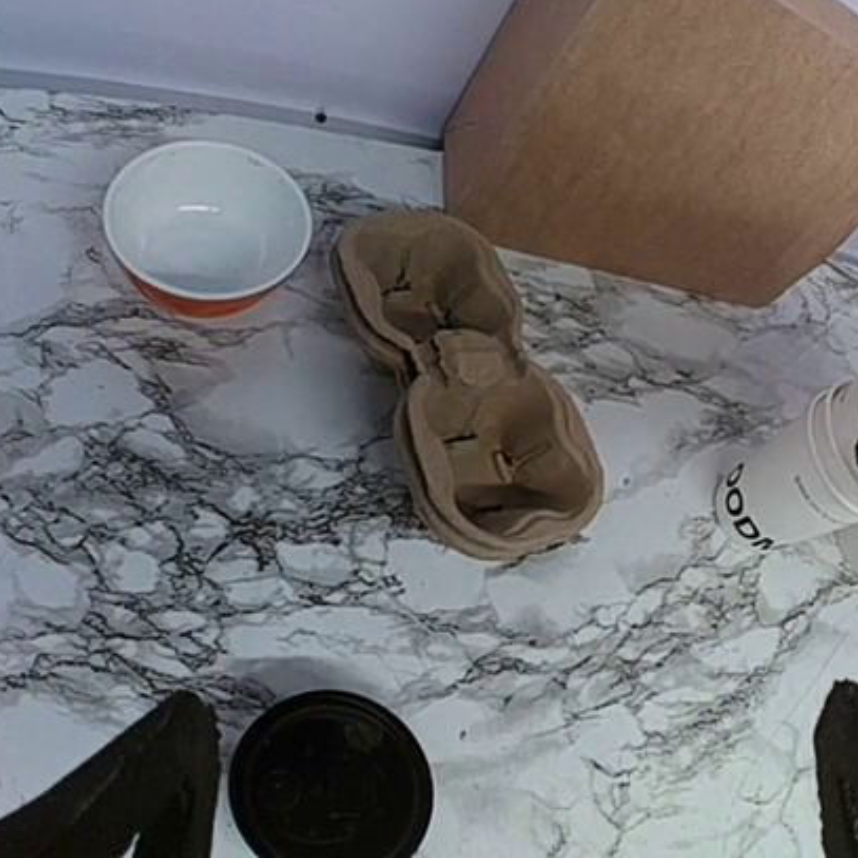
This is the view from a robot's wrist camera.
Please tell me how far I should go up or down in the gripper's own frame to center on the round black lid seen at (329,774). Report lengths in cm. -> The gripper's vertical error to the round black lid seen at (329,774), expressed in its own frame, is 19.3 centimeters down.
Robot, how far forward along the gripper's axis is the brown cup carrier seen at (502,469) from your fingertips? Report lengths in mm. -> 279 millimeters ahead.
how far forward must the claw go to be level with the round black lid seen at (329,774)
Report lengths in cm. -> 11.2 centimeters more.
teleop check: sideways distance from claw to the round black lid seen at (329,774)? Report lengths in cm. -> Approximately 8.1 centimeters to the left.
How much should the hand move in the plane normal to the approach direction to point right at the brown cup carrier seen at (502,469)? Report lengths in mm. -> The gripper should go 5 millimeters to the left and 134 millimeters down.
